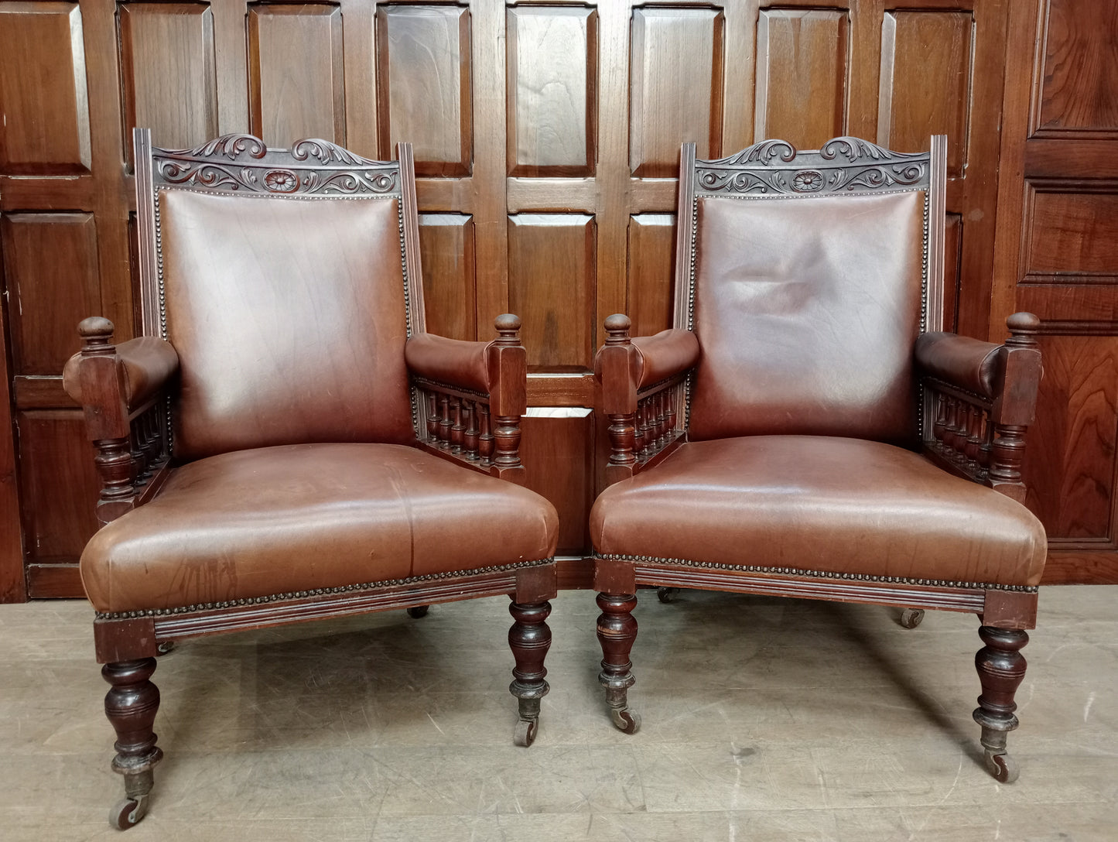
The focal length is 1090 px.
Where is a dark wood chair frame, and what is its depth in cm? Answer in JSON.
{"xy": [151, 447], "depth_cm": 165.4}
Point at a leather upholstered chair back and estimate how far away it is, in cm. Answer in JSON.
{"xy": [279, 291], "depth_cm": 183.4}
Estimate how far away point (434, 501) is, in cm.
152.3
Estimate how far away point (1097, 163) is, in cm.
219.0
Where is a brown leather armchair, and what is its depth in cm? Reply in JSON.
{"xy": [293, 426], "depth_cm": 181.0}
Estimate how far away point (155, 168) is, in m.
1.837
